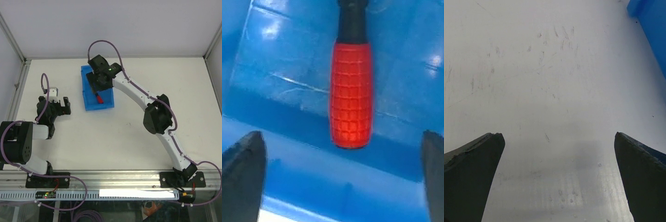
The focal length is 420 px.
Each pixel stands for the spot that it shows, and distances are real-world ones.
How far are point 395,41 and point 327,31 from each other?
0.126ft

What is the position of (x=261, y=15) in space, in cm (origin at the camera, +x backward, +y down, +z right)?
(-23.7, -5.4, -4.0)

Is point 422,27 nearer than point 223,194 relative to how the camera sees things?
No

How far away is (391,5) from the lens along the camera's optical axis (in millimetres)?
225

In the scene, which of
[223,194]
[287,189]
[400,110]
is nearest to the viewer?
[223,194]

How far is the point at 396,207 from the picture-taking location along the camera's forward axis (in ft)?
0.75

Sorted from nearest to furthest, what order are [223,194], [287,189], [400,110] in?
[223,194] → [287,189] → [400,110]

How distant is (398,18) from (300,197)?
10.9cm

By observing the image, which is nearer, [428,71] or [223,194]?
[223,194]

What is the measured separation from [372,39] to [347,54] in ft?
0.07

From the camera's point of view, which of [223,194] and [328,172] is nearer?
[223,194]

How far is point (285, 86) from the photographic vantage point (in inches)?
9.73

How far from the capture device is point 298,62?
0.24 metres

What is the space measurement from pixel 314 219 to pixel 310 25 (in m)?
0.10

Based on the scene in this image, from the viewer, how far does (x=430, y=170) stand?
0.13m

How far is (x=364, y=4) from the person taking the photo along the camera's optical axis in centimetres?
21.7

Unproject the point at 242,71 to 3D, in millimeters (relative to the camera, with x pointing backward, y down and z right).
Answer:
(-248, -23, -53)

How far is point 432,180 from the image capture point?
0.412 ft

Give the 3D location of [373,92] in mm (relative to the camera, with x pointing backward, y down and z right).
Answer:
(-242, -11, 23)

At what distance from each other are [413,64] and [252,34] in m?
0.09

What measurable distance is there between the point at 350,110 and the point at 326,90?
2.9 cm

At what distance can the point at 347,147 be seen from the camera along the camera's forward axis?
22.9cm

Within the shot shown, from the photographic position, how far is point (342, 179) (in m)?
0.23
